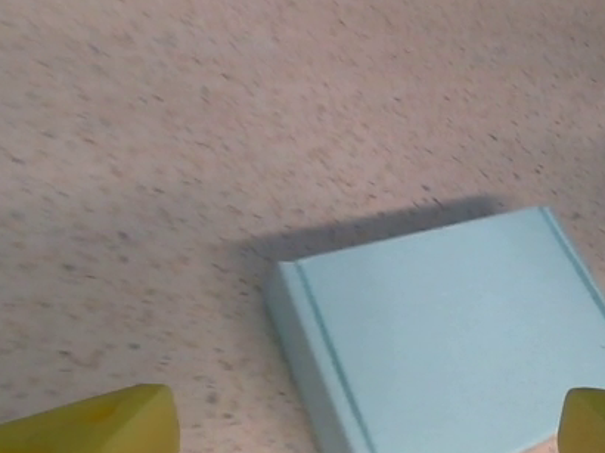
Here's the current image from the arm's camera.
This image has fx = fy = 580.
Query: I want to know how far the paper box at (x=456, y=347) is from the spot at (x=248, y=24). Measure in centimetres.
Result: roughly 24.4 centimetres
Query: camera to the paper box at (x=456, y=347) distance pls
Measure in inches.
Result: roughly 9.3 inches
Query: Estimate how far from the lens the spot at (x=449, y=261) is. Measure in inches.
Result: roughly 10.2 inches
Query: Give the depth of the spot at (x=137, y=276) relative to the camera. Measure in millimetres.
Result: roughly 264 millimetres
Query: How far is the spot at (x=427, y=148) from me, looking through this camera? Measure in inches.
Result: roughly 14.0 inches
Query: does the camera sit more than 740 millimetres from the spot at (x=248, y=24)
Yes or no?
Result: no
